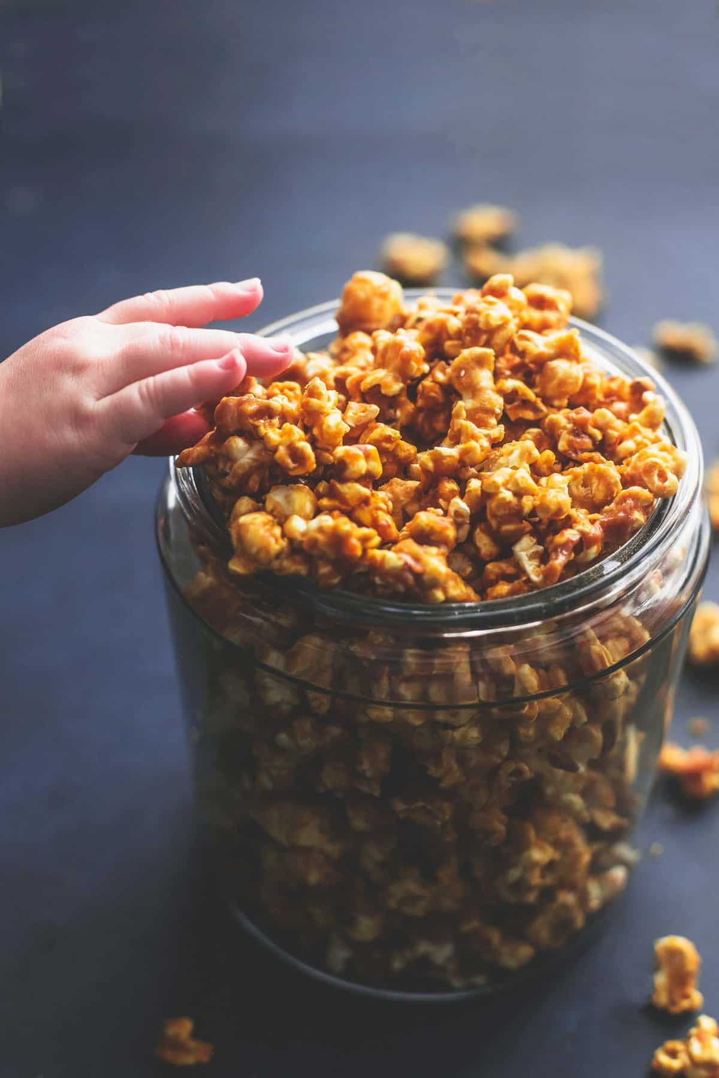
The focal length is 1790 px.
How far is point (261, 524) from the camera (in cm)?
43.0
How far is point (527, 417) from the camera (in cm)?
46.8
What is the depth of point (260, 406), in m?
0.45
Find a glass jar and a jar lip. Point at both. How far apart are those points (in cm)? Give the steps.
Glass jar: at (431, 738), depth: about 45.0 cm
Jar lip: at (514, 607), depth: about 43.5 cm
Gap in the image plane: about 3.9 cm
Depth gap = 45.0 - 43.5 = 1.5 cm
Distance = sqrt(gap in the image plane^2 + depth gap^2) = sqrt(3.9^2 + 1.5^2) = 4.2 cm
